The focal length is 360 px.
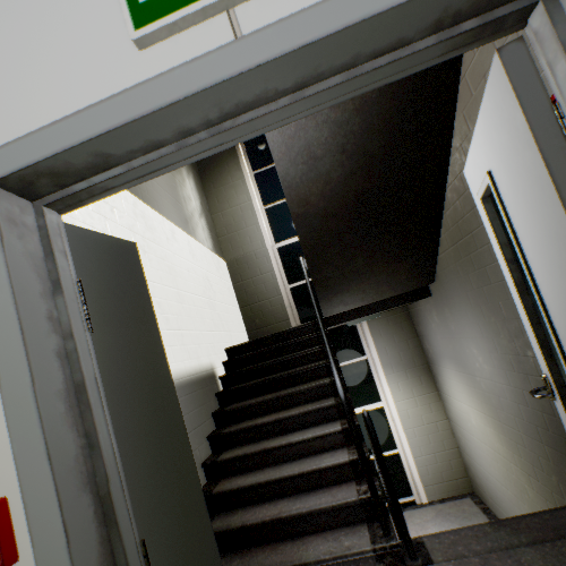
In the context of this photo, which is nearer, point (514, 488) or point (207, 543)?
point (207, 543)

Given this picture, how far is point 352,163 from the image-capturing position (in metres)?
3.28

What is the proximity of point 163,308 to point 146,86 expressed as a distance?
2.98 meters

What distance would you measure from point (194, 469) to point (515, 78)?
1.56m

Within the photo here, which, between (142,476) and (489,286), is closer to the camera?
(142,476)

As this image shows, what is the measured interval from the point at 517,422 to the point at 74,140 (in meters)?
4.38

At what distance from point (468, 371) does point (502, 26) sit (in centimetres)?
448

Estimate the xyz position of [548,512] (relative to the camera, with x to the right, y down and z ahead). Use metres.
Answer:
(1.71, 1.49, 2.35)

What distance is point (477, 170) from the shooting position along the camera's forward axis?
1.66 meters

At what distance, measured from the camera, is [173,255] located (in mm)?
4423

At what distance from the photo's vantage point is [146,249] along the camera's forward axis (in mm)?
3682

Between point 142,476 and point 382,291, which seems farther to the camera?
point 382,291

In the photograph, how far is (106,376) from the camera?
1063mm

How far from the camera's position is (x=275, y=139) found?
117 inches

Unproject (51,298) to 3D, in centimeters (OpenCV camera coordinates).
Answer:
(-63, 4, 94)

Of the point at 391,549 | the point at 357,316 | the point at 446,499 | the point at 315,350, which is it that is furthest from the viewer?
the point at 446,499

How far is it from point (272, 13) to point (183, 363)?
3.28m

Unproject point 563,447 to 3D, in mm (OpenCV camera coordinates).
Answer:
(2272, 1356, 3012)

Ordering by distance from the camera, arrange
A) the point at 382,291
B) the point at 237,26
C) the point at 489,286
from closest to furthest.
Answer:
the point at 237,26 → the point at 489,286 → the point at 382,291

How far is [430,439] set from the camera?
635cm

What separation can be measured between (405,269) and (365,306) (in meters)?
0.90

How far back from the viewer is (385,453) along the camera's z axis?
655cm

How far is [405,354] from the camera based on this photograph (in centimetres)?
661
